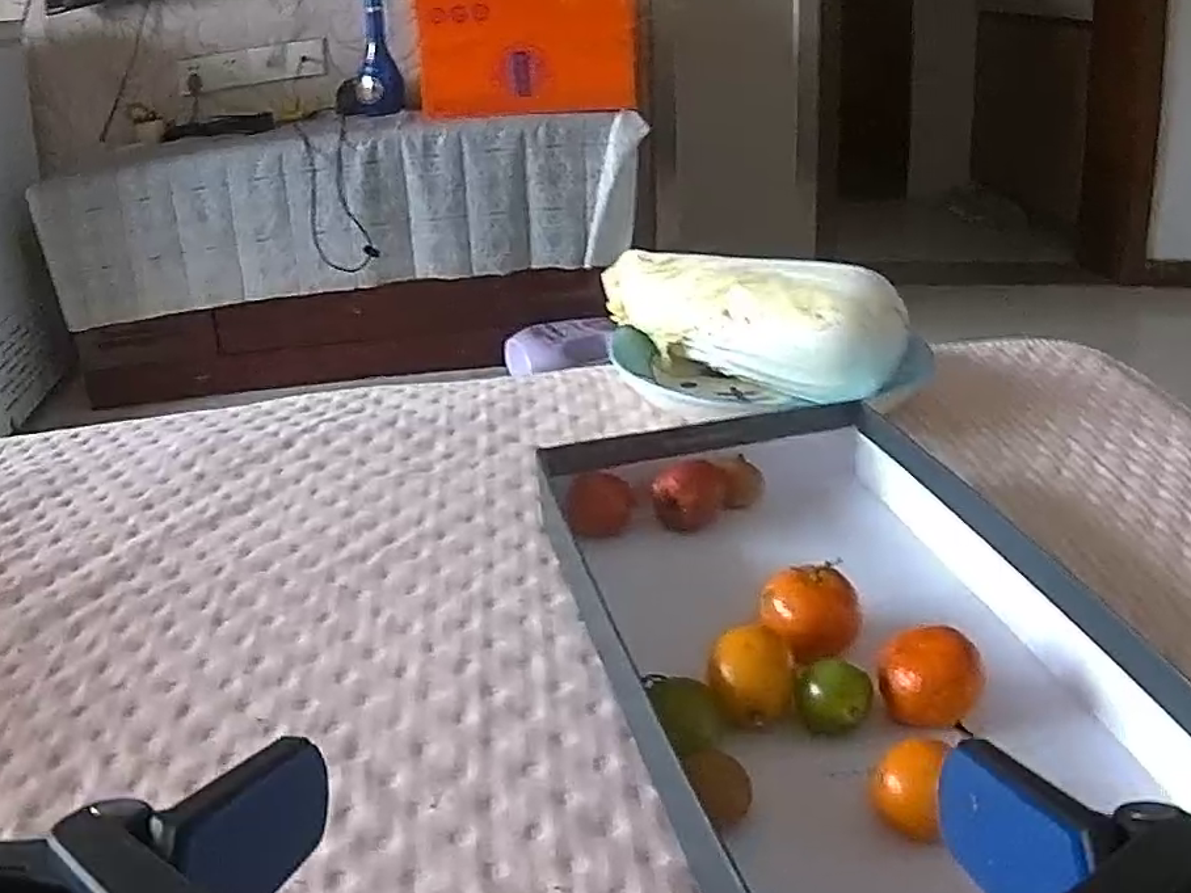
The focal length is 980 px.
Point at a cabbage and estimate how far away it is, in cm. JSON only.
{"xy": [794, 328], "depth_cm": 55.5}
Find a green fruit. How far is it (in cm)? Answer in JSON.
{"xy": [830, 690], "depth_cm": 32.9}
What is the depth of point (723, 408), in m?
0.53
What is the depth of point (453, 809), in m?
0.32
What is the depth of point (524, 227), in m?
1.80
